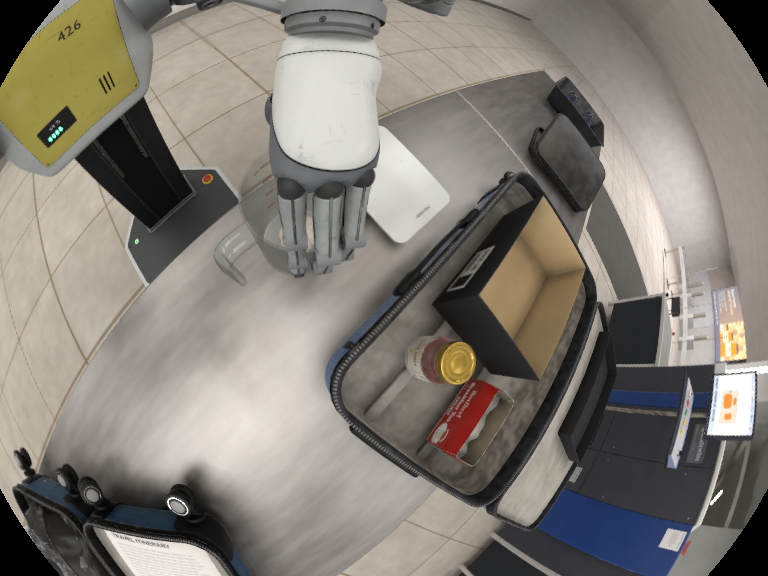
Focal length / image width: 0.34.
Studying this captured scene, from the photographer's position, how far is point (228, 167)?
1.097 meters

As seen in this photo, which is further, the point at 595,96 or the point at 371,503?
the point at 595,96

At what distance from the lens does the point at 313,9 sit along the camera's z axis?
75mm

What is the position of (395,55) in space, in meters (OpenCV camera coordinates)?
(0.102, -2.069, 1.673)

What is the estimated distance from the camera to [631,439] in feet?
3.182

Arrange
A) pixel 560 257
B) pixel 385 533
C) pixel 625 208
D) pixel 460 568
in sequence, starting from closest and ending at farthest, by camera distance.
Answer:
pixel 385 533 < pixel 560 257 < pixel 460 568 < pixel 625 208

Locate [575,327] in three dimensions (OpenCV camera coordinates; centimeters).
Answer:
(43.6, 9.0, 47.9)

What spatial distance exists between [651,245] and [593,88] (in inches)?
273.25

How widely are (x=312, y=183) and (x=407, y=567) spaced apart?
217.7 centimetres

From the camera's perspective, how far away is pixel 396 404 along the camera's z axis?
1.322ft

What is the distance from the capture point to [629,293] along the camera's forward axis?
2.593 m

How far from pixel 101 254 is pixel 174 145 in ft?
2.388

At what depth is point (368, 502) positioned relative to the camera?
0.358 m

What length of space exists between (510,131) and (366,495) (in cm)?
101.8

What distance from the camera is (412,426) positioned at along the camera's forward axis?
1.331ft

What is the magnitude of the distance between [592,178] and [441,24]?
3.496 meters

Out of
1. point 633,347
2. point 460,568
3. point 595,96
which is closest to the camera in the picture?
point 460,568

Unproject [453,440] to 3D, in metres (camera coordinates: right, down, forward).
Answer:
(0.107, 0.235, 0.345)

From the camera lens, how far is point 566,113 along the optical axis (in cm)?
85.4

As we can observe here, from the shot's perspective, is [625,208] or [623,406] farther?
[625,208]

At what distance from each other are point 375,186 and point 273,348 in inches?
12.47

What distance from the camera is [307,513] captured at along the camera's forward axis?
12.53 inches

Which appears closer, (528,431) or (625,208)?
(528,431)
